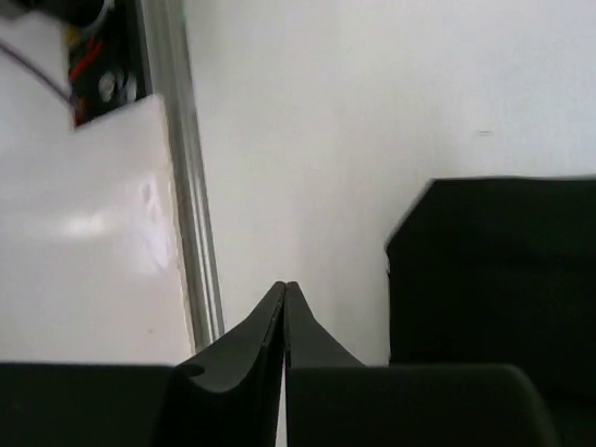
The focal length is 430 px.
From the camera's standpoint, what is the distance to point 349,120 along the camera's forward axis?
270mm

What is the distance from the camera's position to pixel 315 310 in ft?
0.93

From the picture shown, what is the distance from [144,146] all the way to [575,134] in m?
0.31

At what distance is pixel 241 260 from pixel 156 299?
0.314 feet

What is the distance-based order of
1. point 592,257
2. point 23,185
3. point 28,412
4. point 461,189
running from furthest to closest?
point 23,185 → point 461,189 → point 592,257 → point 28,412

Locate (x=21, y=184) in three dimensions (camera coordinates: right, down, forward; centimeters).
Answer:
(-30.4, -4.2, 47.1)

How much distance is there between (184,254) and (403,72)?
0.694 ft

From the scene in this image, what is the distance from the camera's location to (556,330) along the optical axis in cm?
19.1

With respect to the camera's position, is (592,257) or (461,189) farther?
(461,189)

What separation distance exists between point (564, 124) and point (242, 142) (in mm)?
202

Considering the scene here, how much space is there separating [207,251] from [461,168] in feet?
0.65

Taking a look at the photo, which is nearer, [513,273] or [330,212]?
[513,273]

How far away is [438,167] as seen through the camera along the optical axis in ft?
0.79

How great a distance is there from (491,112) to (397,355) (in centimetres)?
14.0

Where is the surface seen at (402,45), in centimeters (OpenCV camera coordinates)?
(6.1, -10.3, 25.1)

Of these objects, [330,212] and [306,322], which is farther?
[330,212]

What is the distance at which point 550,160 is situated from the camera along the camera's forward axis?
211 millimetres

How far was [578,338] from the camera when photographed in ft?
0.61

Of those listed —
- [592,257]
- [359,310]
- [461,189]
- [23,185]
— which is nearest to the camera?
[592,257]

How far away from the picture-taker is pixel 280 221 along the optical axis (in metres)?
0.30

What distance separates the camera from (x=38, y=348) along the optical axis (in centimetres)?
46.4

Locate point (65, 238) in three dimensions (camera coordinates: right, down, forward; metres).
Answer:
(-0.233, 0.015, 0.427)

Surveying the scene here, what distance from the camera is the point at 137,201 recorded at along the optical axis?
36.8 cm
